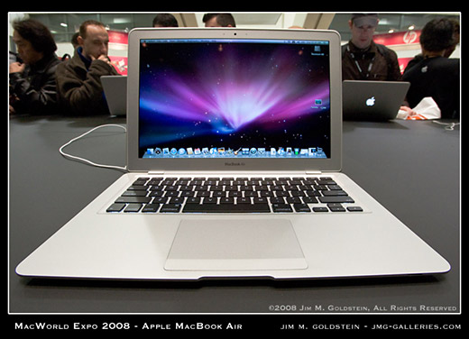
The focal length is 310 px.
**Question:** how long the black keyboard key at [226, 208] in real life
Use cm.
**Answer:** 9.0

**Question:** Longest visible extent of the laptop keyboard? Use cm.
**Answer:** 27.1

